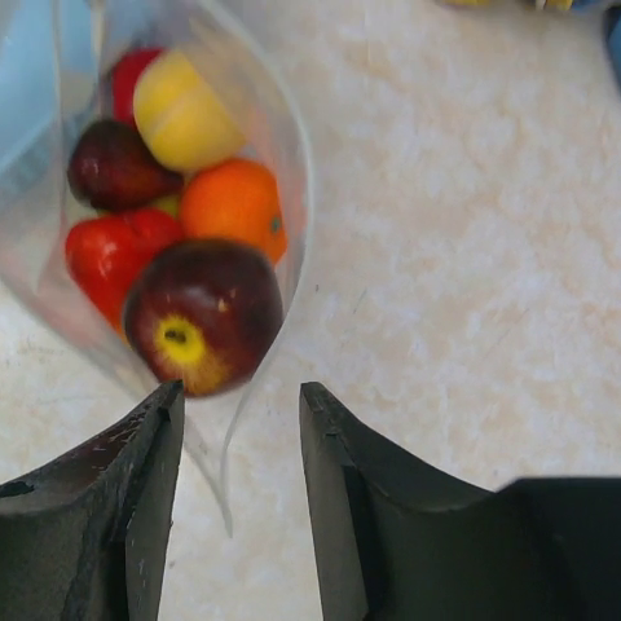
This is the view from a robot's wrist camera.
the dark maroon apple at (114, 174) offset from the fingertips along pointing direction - 182 mm
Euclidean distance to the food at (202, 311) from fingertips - 67 mm
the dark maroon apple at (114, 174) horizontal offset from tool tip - 81 mm to the left
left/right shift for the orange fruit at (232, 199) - 9 mm to the left
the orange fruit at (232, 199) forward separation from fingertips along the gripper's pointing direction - 151 mm
